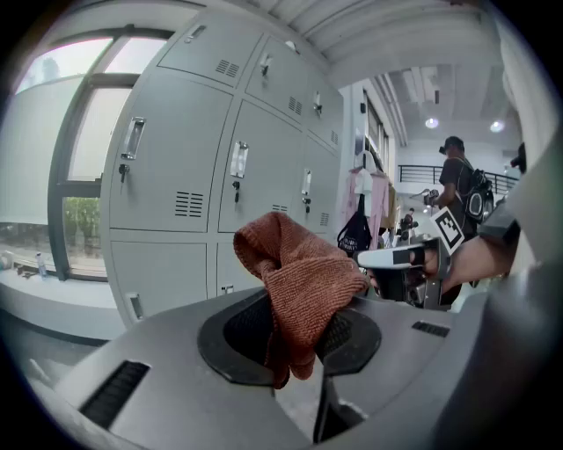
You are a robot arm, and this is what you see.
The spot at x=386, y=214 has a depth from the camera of 125.0 cm.
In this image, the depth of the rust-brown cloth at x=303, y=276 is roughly 8.2 cm.
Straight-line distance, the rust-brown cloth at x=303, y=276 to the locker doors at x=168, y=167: 36.3 cm.
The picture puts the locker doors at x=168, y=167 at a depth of 23.9 cm.
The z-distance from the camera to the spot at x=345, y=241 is 117.8 cm.
